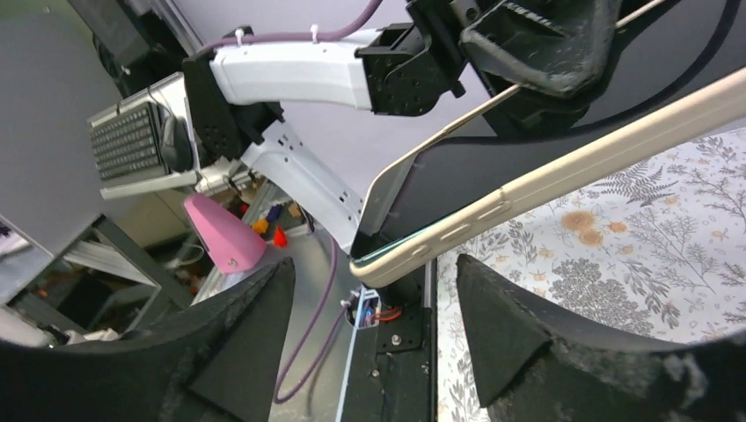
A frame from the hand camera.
Operator: Euclidean distance, fingertips → the beige case at (713,105) (cm)? Roughly is fine.
Robot: 11 cm.
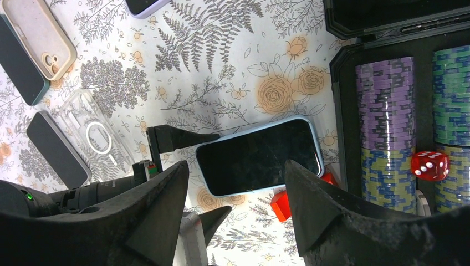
Operator: Euclidean distance, fingertips → the case at (47,45) (cm)? Roughly is fine.
Robot: 40 cm.
